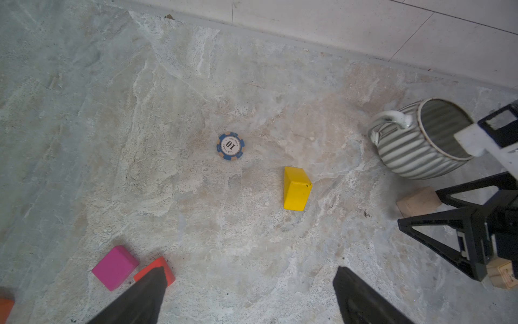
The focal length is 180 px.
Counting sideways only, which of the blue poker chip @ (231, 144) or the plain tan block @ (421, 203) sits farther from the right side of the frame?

The blue poker chip.

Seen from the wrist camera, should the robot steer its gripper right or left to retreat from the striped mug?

Left.

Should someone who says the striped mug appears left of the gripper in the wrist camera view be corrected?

Yes.

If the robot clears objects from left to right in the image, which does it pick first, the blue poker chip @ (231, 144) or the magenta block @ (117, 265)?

The magenta block.

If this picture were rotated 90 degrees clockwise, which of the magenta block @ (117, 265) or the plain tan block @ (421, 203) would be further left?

The magenta block.

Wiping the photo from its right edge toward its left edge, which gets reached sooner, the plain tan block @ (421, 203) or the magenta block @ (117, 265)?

The plain tan block.

